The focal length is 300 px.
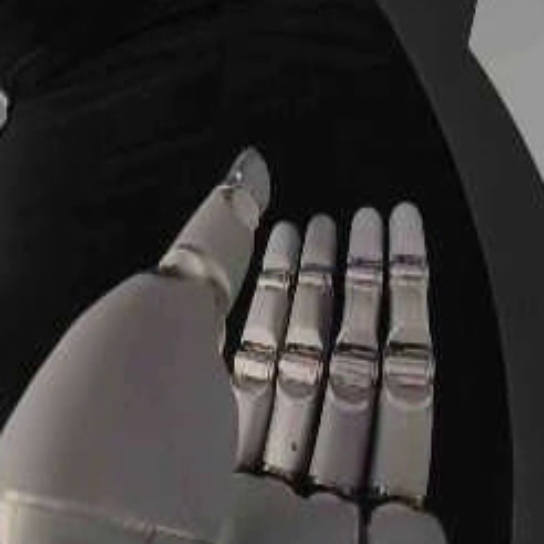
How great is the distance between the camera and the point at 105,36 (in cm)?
94.3

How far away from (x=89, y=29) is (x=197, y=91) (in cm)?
60.0

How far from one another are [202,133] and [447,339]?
0.70 metres

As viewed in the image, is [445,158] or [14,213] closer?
[445,158]

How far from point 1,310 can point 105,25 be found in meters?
0.95

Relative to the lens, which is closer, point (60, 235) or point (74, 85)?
point (60, 235)

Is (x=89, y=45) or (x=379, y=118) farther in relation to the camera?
(x=89, y=45)

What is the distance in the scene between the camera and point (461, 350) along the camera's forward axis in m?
0.56

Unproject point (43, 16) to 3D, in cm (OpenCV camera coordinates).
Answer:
(-84.3, -85.8, 80.9)

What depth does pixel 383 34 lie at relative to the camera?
0.80 meters

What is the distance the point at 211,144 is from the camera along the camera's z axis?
757 mm

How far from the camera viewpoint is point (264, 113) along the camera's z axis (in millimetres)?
761

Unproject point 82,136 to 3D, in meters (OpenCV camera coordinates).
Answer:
(-0.623, -0.391, 0.857)

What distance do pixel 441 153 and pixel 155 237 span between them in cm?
72.0

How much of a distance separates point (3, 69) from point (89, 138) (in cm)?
74.7

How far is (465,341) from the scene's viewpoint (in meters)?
0.56

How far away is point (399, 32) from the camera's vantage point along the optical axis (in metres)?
0.40

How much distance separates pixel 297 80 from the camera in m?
0.78

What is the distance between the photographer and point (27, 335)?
0.69 meters

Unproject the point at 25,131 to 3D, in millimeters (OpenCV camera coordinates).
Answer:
(-1016, -518, 951)

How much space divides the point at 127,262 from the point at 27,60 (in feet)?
3.43
